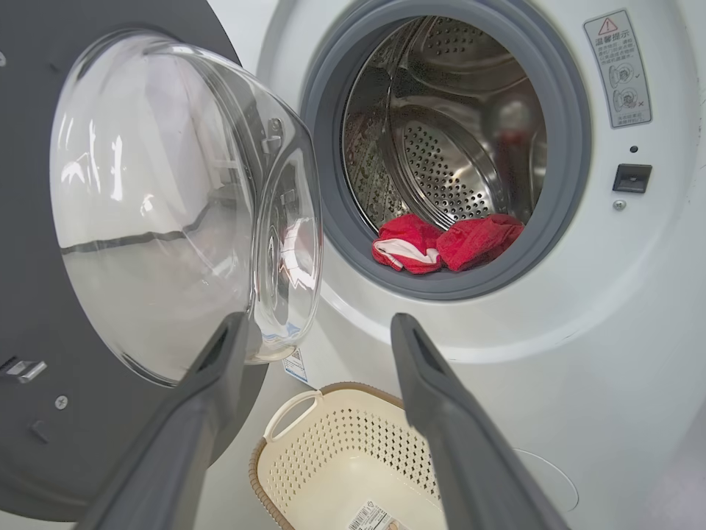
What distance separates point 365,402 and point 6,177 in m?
0.514

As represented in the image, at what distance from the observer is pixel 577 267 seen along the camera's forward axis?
35.7 cm

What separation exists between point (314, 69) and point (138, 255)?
0.334 metres

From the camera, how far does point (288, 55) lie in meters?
0.437

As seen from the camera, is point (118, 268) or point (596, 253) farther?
point (596, 253)

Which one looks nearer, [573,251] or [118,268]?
[118,268]

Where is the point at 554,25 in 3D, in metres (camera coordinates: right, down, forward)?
(0.155, -0.185, 0.289)

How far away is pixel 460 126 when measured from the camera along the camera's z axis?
2.312ft

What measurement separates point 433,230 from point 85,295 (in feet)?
1.471

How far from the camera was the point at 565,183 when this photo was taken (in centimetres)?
33.0

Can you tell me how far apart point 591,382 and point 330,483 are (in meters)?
0.388

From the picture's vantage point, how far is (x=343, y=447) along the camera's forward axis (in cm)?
58.3

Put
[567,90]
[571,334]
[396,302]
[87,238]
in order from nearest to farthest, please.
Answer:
1. [87,238]
2. [567,90]
3. [571,334]
4. [396,302]

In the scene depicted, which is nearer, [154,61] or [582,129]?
[154,61]

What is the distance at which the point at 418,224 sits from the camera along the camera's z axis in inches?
21.23

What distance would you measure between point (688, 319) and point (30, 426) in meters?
0.448

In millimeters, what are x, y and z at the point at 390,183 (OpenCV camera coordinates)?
(76, -171, 772)

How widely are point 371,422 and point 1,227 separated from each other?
1.736ft

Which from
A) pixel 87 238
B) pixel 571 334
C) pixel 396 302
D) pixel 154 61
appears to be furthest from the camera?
pixel 396 302

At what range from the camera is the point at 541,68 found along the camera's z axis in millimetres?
303

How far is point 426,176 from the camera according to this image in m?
0.770

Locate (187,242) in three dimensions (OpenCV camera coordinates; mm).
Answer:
(-102, -14, 211)

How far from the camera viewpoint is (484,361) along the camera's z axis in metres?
0.439
